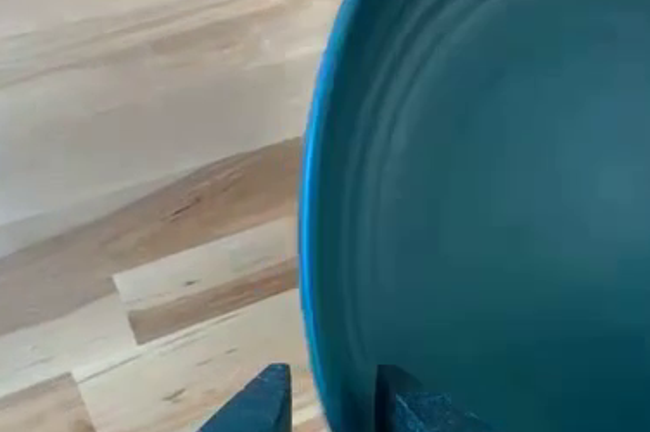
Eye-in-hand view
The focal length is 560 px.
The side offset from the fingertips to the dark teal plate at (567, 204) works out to 5.7 centimetres right.
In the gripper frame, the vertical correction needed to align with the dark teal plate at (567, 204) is 3.0 centimetres up.
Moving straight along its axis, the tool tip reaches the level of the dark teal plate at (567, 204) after 3.7 centimetres.
